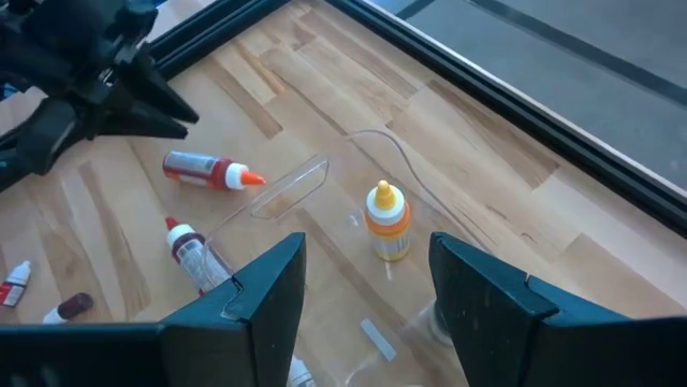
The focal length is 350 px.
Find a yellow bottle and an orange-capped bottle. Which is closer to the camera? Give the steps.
Yellow bottle: at (388, 214), depth ≈ 24.6 cm
Orange-capped bottle: at (213, 172), depth ≈ 37.3 cm
Depths: 24.6 < 37.3
Closer to the camera: yellow bottle
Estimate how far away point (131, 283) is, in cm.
36.5
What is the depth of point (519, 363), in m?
0.065
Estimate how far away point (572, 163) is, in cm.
34.2
